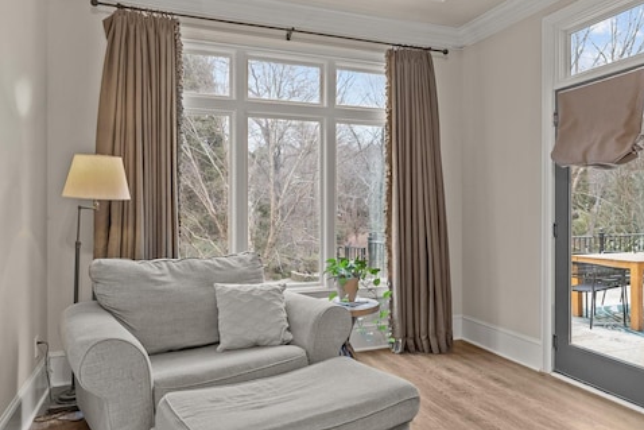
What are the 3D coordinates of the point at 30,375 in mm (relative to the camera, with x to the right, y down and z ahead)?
(-1645, 909, 3093)

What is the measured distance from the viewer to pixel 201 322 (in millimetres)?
2942

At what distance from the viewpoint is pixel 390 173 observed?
431cm

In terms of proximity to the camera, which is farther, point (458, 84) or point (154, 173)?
point (458, 84)

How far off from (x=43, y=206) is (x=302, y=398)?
2.31 m

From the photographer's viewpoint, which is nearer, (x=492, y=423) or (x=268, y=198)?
(x=492, y=423)

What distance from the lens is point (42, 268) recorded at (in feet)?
11.3

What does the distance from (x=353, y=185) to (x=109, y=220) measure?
188 centimetres

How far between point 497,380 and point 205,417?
231cm

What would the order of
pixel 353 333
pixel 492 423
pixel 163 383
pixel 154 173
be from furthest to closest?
pixel 353 333 > pixel 154 173 > pixel 492 423 > pixel 163 383

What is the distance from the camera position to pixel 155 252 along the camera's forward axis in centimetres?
363

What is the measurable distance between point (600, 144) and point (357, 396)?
7.16 ft

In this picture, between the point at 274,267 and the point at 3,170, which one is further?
the point at 274,267

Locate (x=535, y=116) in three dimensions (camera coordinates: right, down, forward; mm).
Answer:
(1561, -718, 3782)

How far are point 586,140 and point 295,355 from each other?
2.22 metres

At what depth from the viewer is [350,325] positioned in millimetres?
2895

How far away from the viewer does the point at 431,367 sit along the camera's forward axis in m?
3.87

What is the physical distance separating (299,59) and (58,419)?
9.67 ft

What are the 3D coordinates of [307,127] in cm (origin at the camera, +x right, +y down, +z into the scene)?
(-11, -70, 429)

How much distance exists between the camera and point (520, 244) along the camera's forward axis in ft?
12.9

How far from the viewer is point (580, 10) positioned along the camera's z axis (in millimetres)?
3392

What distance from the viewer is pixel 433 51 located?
4.53 meters

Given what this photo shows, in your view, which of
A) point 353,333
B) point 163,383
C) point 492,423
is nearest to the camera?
point 163,383
